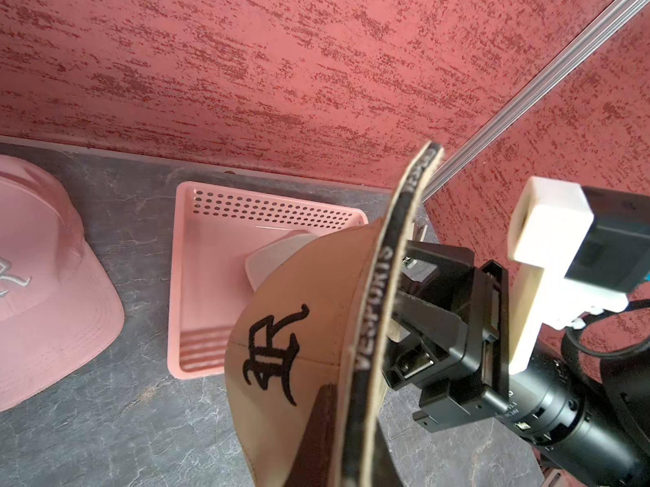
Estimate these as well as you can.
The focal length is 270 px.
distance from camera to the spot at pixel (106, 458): 311 mm
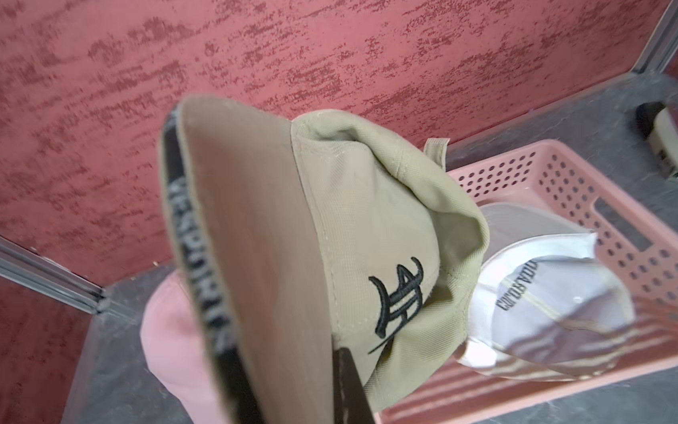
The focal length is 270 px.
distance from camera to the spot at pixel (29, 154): 336 mm
